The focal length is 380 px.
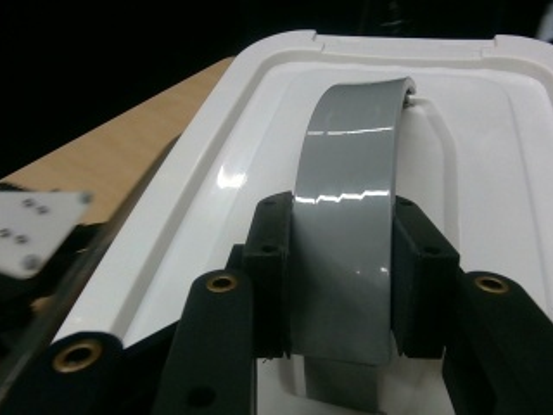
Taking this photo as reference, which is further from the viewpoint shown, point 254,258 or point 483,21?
point 483,21

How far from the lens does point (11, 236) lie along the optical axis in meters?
0.187

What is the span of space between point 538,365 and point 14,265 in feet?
0.677

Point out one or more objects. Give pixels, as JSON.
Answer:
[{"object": "lid", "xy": [527, 173]}]

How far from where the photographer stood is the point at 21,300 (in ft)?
0.718

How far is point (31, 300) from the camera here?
226 mm

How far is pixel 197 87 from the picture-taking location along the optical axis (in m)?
0.615

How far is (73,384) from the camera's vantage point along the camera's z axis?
52 millimetres

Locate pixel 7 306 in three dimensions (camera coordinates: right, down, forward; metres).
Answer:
(-0.146, 0.054, 0.212)

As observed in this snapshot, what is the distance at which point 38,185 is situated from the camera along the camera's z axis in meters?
0.466

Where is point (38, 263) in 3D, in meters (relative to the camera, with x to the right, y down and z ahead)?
(-0.115, 0.027, 0.188)

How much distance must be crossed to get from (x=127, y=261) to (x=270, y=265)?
0.354 ft

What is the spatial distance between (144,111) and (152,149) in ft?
0.376

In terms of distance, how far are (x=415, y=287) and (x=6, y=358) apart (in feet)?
0.723

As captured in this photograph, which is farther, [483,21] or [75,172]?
[483,21]

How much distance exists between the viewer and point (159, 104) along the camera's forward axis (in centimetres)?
58.6

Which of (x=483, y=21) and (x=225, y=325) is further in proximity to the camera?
(x=483, y=21)

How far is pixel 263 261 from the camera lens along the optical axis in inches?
2.92
